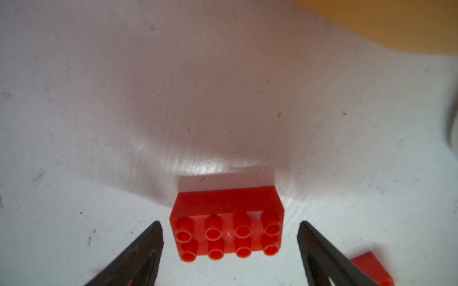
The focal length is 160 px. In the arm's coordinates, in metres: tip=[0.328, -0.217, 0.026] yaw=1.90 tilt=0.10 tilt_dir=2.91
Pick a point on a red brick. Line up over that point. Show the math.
Red brick: at (223, 202)
Going straight down, the gripper lands at: (229, 233)
Offset right in the picture ~ -0.002 m
Offset up in the picture ~ 0.015 m
Picture right, in the arm's axes = (cos(yaw), sin(yaw)) = (cos(1.90), sin(1.90)) = (-0.323, 0.946)
Picture up, in the arm's axes = (-sin(yaw), cos(yaw)) = (-0.946, -0.323)
Move = offset right * picture right + offset up * picture up = -0.002 * (-0.323, 0.946) + 0.015 * (-0.946, -0.323) = (-0.014, -0.007) m
New position = tip + move = (0.328, -0.217) + (-0.014, -0.007) = (0.314, -0.224) m
Distance to move = sqrt((-0.014)**2 + (-0.007)**2) = 0.016 m
Lined up before moving (within 0.02 m)? 0.016 < 0.02, so yes
